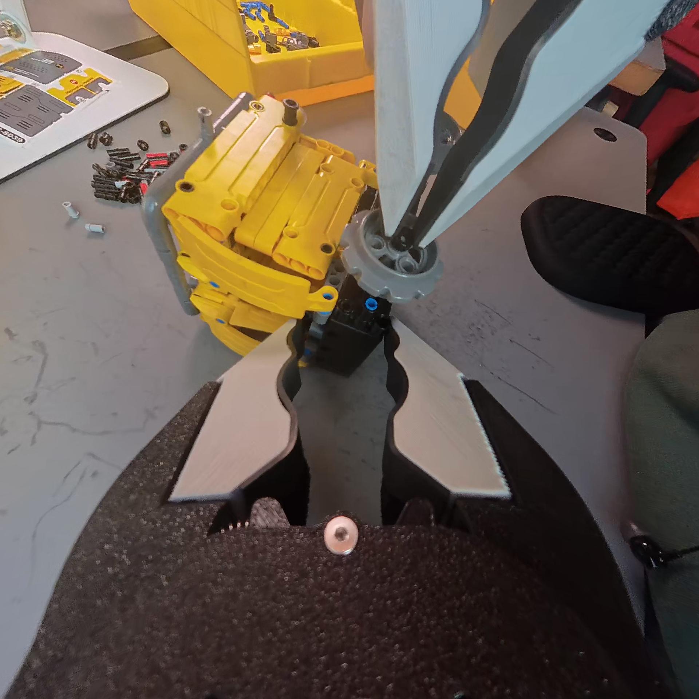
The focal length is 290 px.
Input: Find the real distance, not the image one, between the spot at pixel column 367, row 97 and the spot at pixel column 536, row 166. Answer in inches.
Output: Roughly 8.9 inches.
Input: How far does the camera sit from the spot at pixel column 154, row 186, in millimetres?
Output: Roughly 105 millimetres.
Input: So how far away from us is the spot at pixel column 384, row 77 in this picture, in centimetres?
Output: Roughly 6.9 centimetres.
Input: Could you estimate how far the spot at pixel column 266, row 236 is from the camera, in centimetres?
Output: Roughly 11.6 centimetres.
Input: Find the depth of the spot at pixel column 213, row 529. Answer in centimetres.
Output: Roughly 5.7 centimetres.
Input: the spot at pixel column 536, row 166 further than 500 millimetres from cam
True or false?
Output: False.
